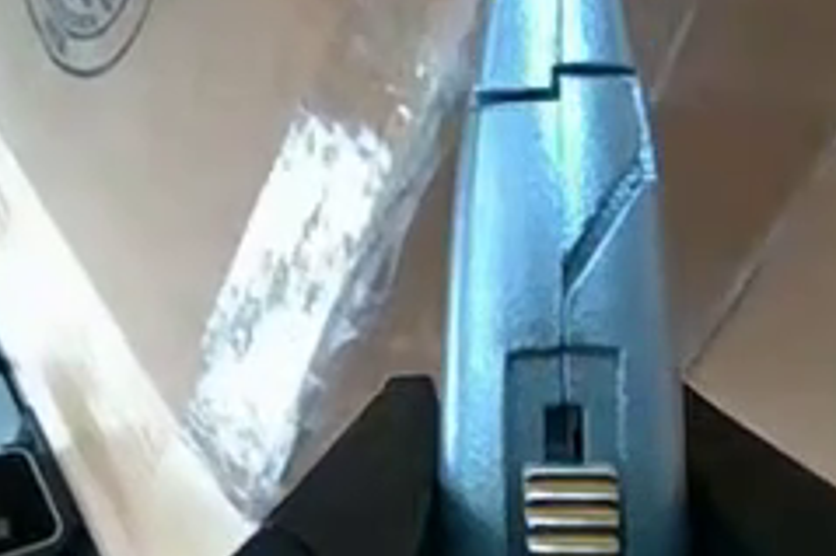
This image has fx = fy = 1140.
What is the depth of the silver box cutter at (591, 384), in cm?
8.3
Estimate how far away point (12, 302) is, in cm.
44.1
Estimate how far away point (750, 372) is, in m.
0.20
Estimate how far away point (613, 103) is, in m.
0.09
